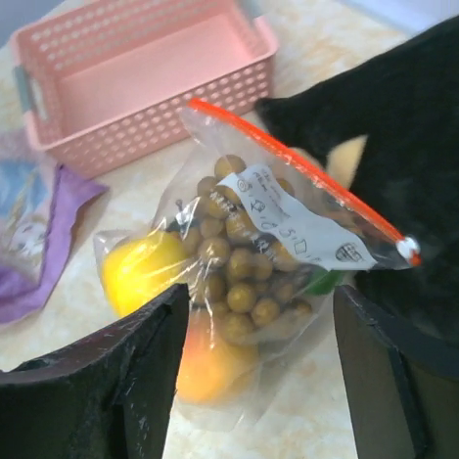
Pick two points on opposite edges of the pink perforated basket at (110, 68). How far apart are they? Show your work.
Actual size ~ 29.4 cm
Edge pixels: (25, 114), (268, 27)
Size in pixels = sqrt((268 - 25)**2 + (114 - 27)**2) = 258 px
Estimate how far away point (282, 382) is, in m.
0.373
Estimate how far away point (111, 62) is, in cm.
55.9
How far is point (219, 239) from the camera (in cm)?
29.2
